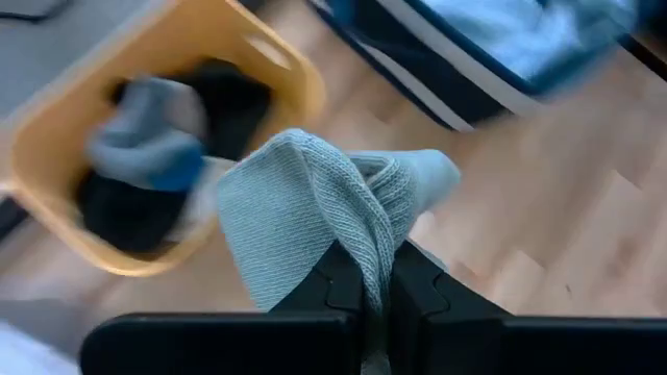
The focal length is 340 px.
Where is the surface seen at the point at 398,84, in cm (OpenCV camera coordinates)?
(6.6, -11.0, 35.2)

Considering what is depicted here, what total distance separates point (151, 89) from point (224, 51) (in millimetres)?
105

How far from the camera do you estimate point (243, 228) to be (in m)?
0.12

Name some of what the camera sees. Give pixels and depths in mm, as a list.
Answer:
- knit cloth (367, 273): 77 mm
- orange bin (261, 57): 292 mm

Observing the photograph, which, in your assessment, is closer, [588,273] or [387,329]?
[387,329]

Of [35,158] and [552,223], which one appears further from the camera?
[552,223]

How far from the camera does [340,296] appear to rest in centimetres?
6.4

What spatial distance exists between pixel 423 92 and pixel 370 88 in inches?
2.24

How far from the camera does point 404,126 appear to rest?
34.8 centimetres

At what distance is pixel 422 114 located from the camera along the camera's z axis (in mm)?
354

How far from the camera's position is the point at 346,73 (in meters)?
0.35

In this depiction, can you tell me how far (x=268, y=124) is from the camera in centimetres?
29.7

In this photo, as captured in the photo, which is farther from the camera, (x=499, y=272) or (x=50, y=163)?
(x=499, y=272)

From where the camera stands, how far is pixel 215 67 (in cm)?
30.4

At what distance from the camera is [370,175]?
0.10 meters

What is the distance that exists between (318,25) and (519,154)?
0.840 ft

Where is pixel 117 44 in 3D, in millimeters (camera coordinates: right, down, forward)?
(-165, -110, 251)

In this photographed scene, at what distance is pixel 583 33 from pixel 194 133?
0.983ft
